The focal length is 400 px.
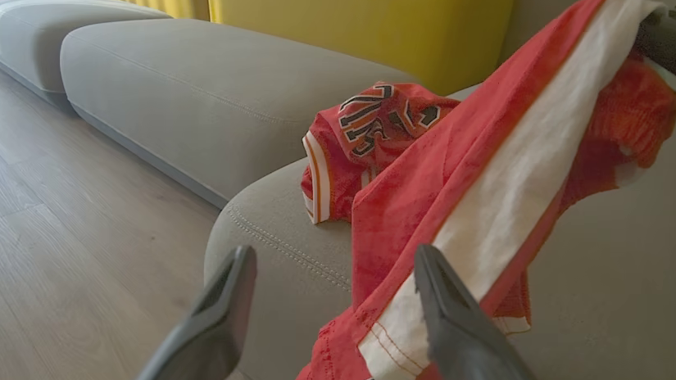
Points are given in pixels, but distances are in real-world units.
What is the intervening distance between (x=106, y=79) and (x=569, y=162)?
4.209ft

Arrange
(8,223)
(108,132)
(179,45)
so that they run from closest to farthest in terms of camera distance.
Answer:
(8,223), (179,45), (108,132)

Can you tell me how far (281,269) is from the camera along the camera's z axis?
439mm

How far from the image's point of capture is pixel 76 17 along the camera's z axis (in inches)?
57.30

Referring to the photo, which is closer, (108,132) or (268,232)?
(268,232)

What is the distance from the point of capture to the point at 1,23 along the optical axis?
165.8 centimetres

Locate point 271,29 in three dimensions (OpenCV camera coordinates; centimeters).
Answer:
(-24.2, -58.6, 148.1)

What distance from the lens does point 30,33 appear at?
145.0 centimetres

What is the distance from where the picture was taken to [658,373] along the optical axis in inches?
11.93

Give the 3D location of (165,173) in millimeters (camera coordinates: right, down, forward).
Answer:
(-493, -47, 1149)

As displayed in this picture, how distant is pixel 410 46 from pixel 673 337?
97.3 cm

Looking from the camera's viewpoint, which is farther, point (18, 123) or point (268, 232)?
point (18, 123)

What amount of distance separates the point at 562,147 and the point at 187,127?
0.901m

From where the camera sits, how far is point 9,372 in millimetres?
627

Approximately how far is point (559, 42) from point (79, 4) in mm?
1926

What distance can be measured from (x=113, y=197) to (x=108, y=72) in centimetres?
35.8

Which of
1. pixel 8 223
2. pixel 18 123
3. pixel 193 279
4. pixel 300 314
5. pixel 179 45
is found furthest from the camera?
pixel 18 123

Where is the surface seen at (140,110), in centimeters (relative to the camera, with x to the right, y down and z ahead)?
(-52.2, -21.1, 106.7)

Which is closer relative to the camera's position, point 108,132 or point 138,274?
point 138,274

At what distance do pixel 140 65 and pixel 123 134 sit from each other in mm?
268

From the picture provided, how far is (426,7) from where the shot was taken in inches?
42.80

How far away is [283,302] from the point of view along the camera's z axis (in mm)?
435

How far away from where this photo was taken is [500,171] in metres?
0.183
